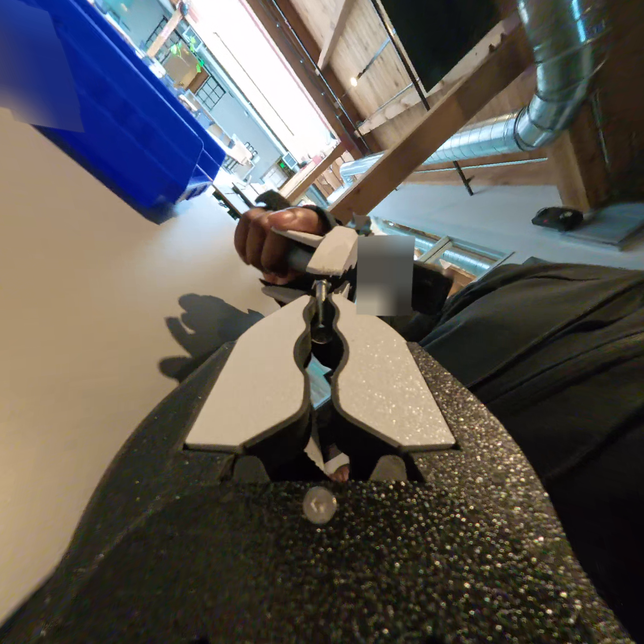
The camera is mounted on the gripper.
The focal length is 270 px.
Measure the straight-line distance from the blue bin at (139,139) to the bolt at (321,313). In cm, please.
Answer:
31.2 centimeters.
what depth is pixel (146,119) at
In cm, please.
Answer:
27.7 centimeters.
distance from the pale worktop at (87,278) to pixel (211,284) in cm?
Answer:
14.4 centimeters.
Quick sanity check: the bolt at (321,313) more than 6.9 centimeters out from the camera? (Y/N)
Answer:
Y.
